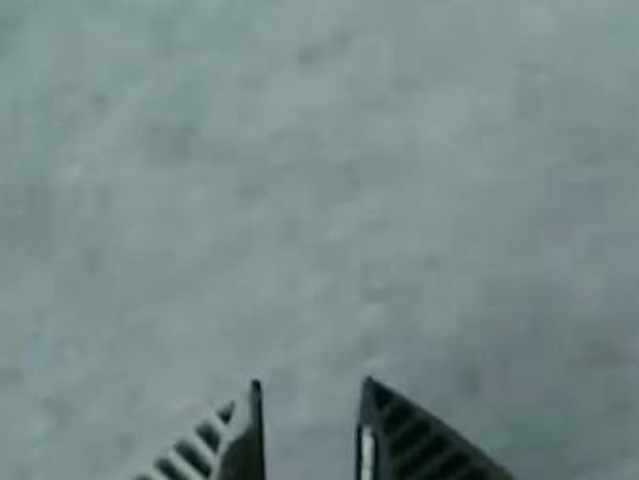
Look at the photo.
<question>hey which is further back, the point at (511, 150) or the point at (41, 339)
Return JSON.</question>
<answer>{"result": "point at (511, 150)"}</answer>
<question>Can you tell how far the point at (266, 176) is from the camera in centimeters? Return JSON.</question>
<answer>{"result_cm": 23.3}</answer>
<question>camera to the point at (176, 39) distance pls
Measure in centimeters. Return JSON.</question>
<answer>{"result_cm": 24.0}</answer>
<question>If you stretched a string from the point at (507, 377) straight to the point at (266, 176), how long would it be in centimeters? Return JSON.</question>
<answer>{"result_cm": 8.4}</answer>
